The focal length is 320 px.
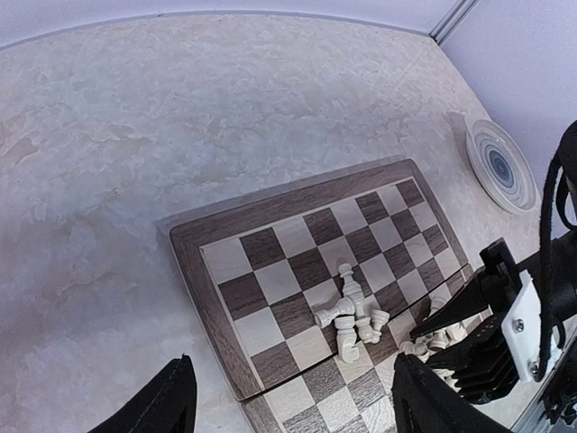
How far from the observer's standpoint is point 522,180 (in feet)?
1.600

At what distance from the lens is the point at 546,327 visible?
0.337 ft

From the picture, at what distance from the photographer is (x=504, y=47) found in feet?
1.734

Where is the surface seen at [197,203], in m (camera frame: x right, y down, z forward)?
(-0.083, -0.013, 0.282)

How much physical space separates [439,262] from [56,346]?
1.220 feet

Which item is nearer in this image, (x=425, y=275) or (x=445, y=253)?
(x=425, y=275)

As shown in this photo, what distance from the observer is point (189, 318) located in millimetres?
240

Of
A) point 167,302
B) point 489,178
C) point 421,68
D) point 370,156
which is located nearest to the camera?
point 167,302

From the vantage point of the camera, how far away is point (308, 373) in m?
0.228

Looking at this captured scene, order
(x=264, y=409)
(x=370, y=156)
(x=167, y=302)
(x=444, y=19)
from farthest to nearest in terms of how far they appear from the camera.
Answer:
(x=444, y=19) > (x=370, y=156) > (x=167, y=302) > (x=264, y=409)

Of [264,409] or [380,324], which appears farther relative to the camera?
[380,324]

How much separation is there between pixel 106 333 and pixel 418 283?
0.939 feet

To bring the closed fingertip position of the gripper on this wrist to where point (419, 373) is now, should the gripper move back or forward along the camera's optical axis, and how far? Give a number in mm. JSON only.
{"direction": "back", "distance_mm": 17}

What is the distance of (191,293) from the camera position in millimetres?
226

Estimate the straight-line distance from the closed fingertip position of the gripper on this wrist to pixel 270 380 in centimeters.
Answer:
14.3

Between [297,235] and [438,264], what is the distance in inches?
6.32

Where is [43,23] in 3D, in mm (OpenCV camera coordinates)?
(-345, -271, 293)

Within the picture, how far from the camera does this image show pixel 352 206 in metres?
0.305

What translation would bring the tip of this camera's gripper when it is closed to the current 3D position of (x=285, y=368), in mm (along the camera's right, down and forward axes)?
(-4, 64, 130)

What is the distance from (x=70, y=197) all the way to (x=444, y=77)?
65.2 cm

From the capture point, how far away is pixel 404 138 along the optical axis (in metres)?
0.414

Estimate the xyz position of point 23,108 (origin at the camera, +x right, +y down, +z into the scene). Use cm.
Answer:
(-29.5, -12.1, 25.3)

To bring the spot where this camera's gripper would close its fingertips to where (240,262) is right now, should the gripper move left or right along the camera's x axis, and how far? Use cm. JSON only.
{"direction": "left", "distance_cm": 4.0}

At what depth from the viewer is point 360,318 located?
0.248 meters

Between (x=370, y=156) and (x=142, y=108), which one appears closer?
(x=142, y=108)

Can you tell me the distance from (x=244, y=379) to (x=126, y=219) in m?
0.165

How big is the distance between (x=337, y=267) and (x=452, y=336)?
0.142m
